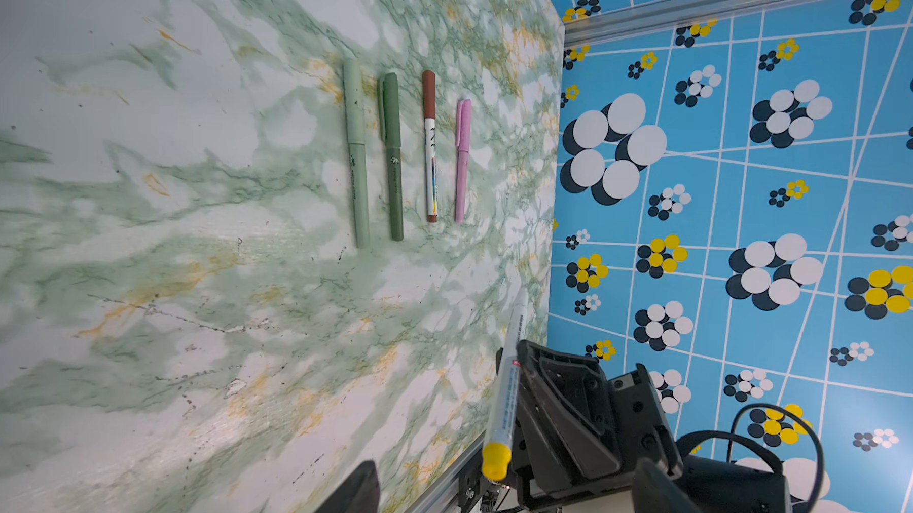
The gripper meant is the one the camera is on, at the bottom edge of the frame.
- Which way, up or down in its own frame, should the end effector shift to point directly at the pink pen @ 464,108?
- Up.
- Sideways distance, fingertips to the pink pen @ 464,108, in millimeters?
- 42 mm left.
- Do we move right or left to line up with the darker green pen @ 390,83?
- Left.
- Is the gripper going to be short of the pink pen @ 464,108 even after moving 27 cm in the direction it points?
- Yes.
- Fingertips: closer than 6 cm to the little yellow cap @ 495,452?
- Yes.
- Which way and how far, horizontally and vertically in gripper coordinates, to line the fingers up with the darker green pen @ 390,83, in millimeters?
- 96 mm left, 99 mm up.
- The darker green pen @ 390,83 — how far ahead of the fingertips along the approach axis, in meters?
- Approx. 0.276 m.
